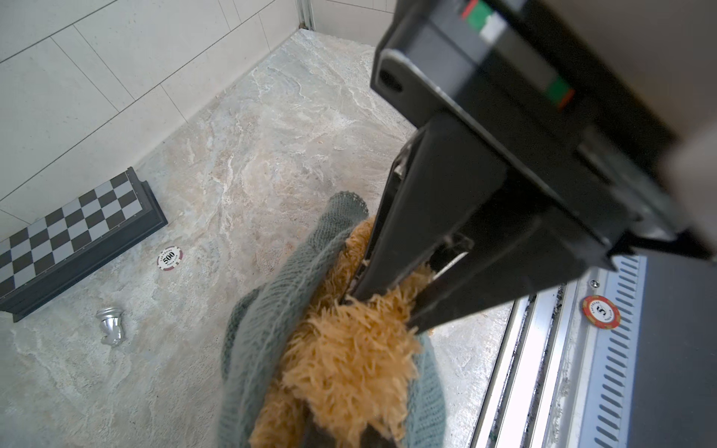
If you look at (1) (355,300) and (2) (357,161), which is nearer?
(1) (355,300)

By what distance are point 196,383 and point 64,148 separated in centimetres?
46.1

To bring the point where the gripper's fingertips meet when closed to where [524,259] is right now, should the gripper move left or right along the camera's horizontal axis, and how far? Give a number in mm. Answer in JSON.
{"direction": "right", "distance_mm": 46}

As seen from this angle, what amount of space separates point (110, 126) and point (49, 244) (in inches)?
9.01

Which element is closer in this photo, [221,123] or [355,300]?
[355,300]

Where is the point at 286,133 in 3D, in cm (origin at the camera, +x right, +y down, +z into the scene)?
(-12.7, -20.8, 52.9)

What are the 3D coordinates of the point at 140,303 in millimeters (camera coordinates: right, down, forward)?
(-312, 92, 381)

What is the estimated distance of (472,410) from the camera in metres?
0.290

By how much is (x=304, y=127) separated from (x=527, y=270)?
0.538m

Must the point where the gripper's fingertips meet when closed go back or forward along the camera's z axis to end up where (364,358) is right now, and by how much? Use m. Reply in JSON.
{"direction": "back", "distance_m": 0.019}

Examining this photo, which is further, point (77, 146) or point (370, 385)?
point (77, 146)

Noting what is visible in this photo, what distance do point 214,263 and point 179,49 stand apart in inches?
17.82

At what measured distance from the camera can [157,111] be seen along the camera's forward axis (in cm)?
53.9

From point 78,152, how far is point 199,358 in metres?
0.438

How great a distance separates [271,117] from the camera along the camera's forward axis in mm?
556

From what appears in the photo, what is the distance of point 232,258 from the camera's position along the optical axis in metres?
0.403

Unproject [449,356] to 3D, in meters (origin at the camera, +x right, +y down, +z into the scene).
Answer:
(0.131, 0.140, 0.318)

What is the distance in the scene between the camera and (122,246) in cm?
41.9

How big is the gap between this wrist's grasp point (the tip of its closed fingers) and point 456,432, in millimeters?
274

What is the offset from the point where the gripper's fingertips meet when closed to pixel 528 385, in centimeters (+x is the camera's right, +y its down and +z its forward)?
(21.8, 11.1, 20.1)

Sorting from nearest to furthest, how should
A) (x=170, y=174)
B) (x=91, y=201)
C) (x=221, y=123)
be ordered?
(x=91, y=201) < (x=170, y=174) < (x=221, y=123)

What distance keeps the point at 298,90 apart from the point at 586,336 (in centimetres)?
66.7

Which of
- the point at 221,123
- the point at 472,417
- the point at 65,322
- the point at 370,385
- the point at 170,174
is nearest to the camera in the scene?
the point at 370,385

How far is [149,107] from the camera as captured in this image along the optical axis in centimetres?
52.4

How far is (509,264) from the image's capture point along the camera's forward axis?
2.55 inches

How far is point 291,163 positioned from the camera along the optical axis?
48.8cm

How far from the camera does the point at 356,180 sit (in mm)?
458
